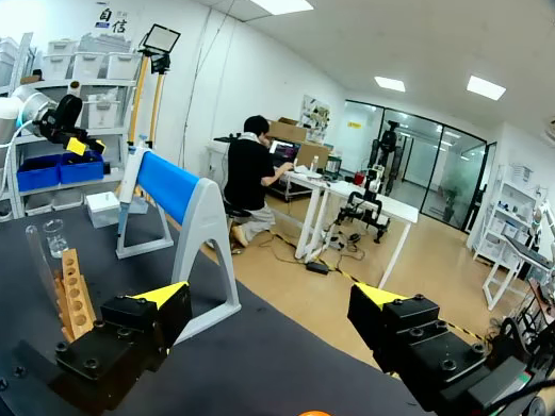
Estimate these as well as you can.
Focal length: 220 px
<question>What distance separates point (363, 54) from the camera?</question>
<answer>2.78 m.</answer>
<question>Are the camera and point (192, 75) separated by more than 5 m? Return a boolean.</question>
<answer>False</answer>
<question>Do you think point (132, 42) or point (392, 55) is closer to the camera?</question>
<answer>Point (132, 42).</answer>
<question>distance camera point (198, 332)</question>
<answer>0.34 m.</answer>
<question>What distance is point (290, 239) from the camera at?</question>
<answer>2.38 m.</answer>
